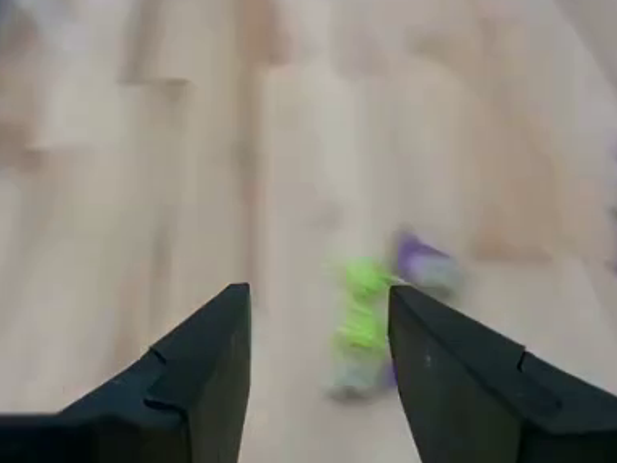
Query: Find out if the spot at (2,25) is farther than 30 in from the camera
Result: No
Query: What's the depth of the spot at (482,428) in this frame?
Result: Looks like 7.0 cm.
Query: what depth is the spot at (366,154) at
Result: It's roughly 25.7 cm from the lens.
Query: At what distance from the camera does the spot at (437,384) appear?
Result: The spot at (437,384) sits about 8.4 cm away.
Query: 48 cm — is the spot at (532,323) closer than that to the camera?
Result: Yes
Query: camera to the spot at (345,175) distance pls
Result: 25.1 cm, roughly.
